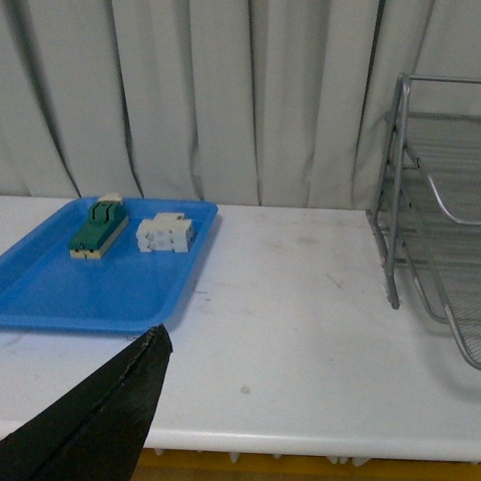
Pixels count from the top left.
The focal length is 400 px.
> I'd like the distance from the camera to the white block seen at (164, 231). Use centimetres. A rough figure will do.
That's 60 centimetres.
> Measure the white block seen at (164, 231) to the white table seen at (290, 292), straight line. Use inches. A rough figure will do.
My estimate is 8 inches.
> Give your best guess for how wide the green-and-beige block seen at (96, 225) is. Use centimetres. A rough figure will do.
I'd estimate 6 centimetres.
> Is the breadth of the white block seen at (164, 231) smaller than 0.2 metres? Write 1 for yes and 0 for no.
1
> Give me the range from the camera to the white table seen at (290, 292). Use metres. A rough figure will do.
Around 0.54 metres.
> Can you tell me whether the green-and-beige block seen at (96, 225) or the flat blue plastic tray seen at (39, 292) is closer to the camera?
The flat blue plastic tray is nearer the lens.
